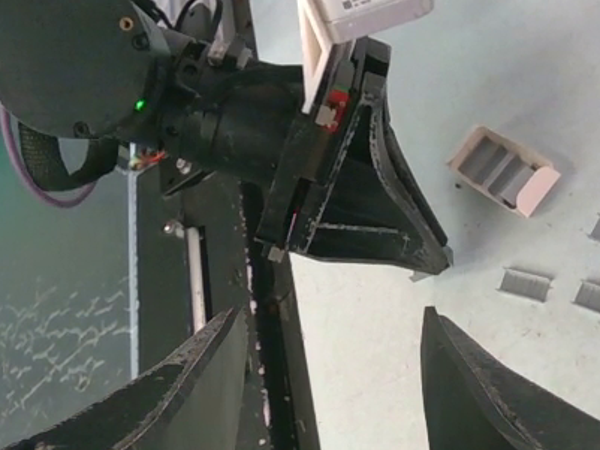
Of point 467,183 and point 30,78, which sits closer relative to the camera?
point 30,78

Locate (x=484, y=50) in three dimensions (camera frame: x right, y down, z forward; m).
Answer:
(0.119, -0.112, 0.414)

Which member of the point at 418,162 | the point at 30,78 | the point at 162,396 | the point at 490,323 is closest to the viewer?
the point at 162,396

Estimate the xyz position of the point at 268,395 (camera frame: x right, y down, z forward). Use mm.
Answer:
(-20, 111, 418)

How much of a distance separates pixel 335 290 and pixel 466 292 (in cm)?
9.2

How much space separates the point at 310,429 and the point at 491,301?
0.138m

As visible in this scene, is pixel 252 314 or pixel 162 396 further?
pixel 252 314

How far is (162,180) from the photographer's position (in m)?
0.575

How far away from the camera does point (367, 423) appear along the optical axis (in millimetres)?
367

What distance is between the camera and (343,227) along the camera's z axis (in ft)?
1.080

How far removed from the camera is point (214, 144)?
0.296m

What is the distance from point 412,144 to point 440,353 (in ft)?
1.040

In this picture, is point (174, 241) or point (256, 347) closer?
point (256, 347)

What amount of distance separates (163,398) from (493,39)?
1.244ft

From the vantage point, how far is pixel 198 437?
0.317ft

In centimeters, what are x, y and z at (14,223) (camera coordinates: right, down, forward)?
(-31.2, -0.1, 72.5)

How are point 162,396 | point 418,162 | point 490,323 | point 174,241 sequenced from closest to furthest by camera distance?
point 162,396, point 490,323, point 418,162, point 174,241

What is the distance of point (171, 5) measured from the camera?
0.689m

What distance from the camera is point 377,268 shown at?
402 mm

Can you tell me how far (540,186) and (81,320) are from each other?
16.30 inches

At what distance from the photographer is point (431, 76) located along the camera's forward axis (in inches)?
17.10

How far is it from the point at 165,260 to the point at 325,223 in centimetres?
24.3

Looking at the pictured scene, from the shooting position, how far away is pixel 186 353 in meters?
0.115
